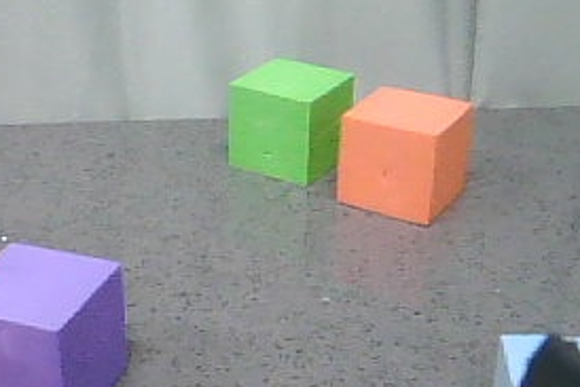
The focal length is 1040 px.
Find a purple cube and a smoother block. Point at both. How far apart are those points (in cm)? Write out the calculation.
Purple cube: at (34, 326), depth ~ 43.7 cm
Smoother block: at (407, 144), depth ~ 61.3 cm
Gap in the image plane ~ 21.1 cm
Depth gap = 61.3 - 43.7 = 17.6 cm
Straight-line distance = sqrt(gap in the image plane**2 + depth gap**2) = sqrt(21.1**2 + 17.6**2) = 27.5 cm
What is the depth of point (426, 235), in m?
0.622
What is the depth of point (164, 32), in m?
0.762
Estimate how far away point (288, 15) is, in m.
0.758
